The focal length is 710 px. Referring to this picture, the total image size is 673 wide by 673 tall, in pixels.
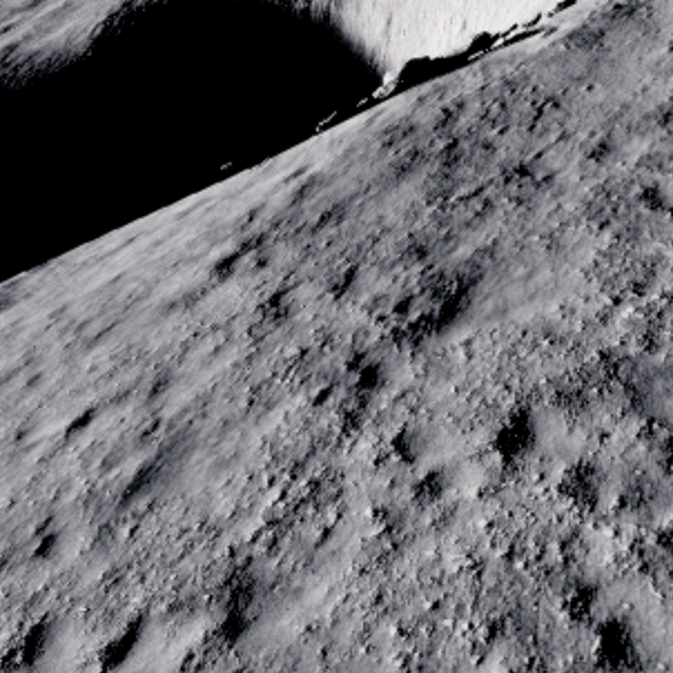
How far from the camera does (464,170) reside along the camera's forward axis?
12020 mm

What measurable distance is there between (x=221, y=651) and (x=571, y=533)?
3.03 meters

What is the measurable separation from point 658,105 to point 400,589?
8977mm

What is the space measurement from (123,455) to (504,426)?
451 cm

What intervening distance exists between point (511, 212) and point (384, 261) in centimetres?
181

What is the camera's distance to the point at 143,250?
14214 mm

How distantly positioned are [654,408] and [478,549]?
2.09 meters

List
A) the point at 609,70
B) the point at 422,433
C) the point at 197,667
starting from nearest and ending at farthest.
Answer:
the point at 197,667, the point at 422,433, the point at 609,70

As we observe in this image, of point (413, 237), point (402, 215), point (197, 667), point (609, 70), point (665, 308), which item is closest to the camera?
point (197, 667)

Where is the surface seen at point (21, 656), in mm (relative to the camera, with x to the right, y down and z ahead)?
(-3037, 3061, 6221)

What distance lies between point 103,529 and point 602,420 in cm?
517

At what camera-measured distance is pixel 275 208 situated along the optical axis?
13.3 metres

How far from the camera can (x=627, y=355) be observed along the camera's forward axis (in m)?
7.25

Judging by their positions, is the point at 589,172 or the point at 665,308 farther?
the point at 589,172

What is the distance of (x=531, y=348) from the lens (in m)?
7.78

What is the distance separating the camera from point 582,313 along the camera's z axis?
26.3ft

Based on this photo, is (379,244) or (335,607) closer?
(335,607)

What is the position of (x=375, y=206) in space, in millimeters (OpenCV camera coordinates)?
(564, -1998, 12028)

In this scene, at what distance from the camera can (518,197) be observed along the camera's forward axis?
10.7 m

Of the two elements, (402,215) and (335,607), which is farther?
(402,215)

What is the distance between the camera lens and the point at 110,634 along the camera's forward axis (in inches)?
242

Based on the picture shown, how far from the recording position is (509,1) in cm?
6982

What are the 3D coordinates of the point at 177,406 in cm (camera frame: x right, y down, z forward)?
(-207, 92, 898)
